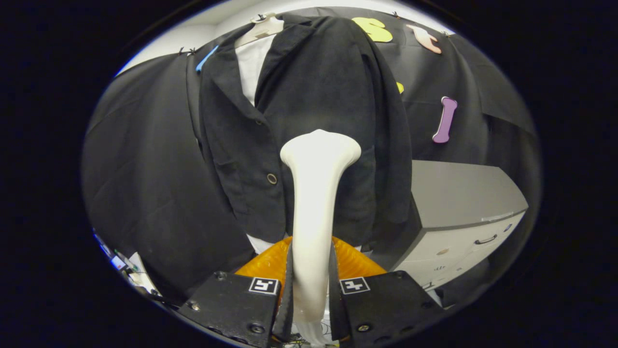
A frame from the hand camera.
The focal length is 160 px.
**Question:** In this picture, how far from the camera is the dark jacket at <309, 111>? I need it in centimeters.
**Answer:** approx. 22.3 centimeters

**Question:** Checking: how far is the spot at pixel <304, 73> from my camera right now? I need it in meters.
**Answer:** approx. 0.197 meters

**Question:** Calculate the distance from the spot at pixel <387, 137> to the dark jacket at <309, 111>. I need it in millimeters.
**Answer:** approx. 143 millimeters

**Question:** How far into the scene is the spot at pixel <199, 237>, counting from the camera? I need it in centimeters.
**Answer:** approx. 80.3 centimeters

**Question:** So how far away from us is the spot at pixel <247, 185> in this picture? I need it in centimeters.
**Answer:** approx. 31.3 centimeters

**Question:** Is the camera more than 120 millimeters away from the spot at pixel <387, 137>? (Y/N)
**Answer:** Y

